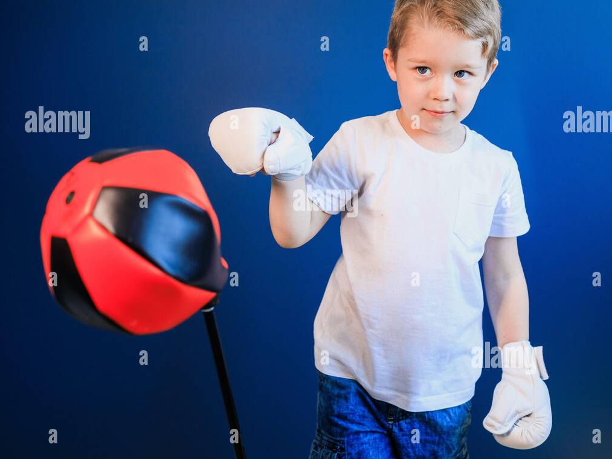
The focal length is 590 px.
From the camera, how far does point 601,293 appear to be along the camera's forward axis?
1.38m

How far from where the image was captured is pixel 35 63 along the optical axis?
1.36 meters

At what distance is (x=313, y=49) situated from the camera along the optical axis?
1.33 m

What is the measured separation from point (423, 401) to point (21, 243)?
0.99m

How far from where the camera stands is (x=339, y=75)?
134 cm

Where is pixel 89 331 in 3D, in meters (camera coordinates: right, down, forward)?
(-0.51, 0.24, 1.42)

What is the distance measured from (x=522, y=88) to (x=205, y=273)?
969 mm

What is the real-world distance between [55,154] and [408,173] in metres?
0.86

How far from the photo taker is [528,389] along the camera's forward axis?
976mm

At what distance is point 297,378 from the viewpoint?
1.43 m

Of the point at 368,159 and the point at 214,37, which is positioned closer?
the point at 368,159

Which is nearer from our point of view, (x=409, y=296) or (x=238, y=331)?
(x=409, y=296)

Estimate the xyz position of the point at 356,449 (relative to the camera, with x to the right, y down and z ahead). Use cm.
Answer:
(8, 35, 94)

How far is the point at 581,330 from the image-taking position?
1396 mm

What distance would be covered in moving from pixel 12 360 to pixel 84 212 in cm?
97

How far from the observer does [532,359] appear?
0.99 meters

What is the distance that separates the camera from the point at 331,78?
1339 mm

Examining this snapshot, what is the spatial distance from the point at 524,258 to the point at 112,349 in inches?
39.4

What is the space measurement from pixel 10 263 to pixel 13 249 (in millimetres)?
35

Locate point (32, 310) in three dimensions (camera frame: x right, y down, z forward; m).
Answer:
(-0.64, 0.19, 1.41)

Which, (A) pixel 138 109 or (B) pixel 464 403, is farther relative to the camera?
(A) pixel 138 109
